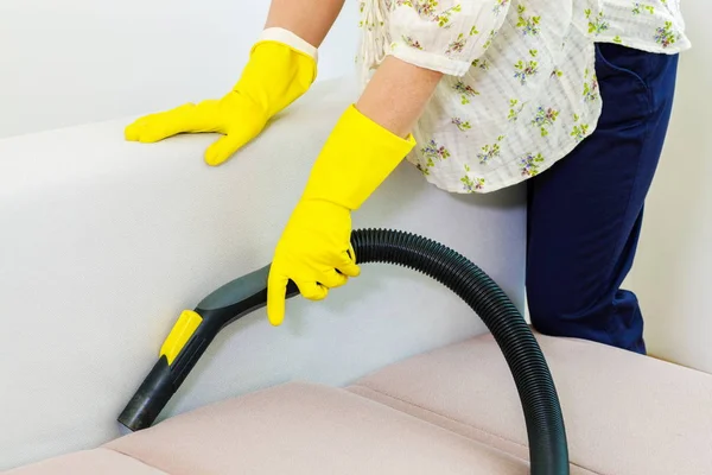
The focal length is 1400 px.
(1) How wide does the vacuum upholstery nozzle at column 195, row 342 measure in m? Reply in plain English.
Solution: Approximately 0.05 m.
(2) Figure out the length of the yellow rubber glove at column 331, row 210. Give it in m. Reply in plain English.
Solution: About 0.29 m, I think.
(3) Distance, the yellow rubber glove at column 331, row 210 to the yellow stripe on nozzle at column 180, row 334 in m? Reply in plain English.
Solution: I'd say 0.26 m.
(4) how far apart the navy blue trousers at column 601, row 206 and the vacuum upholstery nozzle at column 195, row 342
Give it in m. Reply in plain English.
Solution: Approximately 0.65 m.
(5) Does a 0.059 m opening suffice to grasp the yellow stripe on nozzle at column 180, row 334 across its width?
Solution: yes
